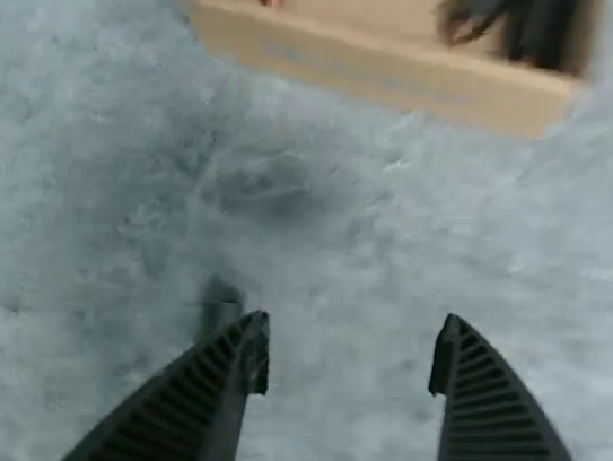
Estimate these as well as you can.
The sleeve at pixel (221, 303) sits 22.2 cm from the camera.
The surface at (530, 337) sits 20.4 cm from the camera.
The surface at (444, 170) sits 22.0 cm from the camera.
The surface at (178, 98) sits 24.0 cm from the camera.
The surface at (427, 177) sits 22.0 cm from the camera.
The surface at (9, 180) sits 24.5 cm from the camera.
